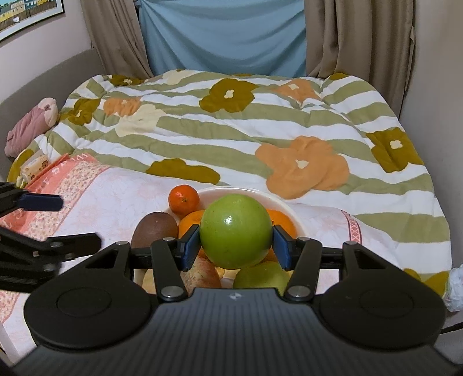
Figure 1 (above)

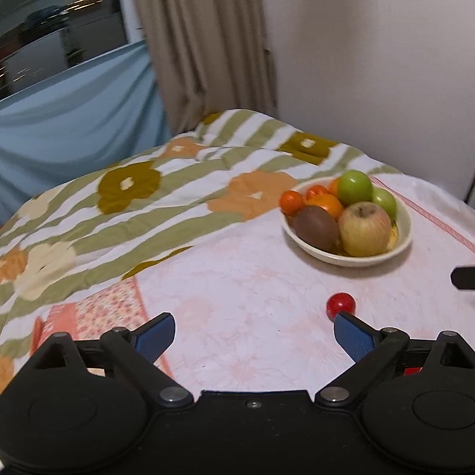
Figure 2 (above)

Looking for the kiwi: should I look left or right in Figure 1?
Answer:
Left.
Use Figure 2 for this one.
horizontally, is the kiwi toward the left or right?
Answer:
Right.
